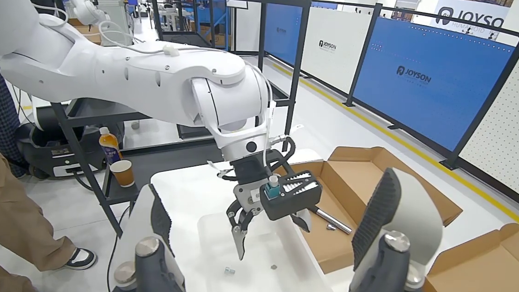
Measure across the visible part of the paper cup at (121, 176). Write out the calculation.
Actual size ≈ 9.7 cm
Edge pixels: (120, 160), (123, 186)
Apparent size = √((123 - 120)² + (186 - 160)²) = 26 px
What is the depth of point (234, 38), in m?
3.363
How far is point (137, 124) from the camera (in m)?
1.715
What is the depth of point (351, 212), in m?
0.605
